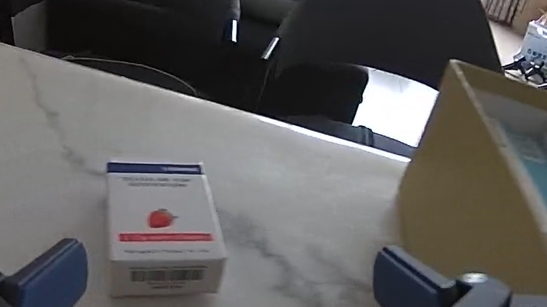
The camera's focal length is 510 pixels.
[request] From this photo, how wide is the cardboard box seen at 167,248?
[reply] Maybe 5.9 cm.
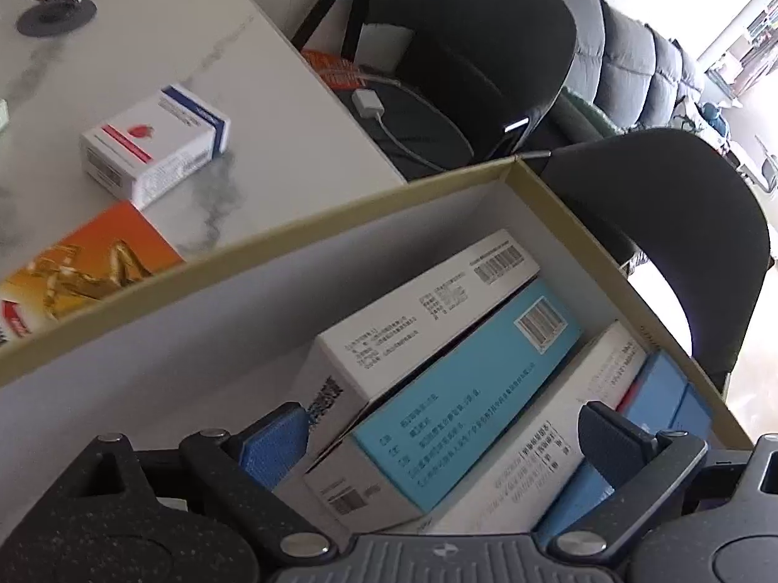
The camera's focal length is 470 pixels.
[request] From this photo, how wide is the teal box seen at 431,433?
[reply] Maybe 3.7 cm.
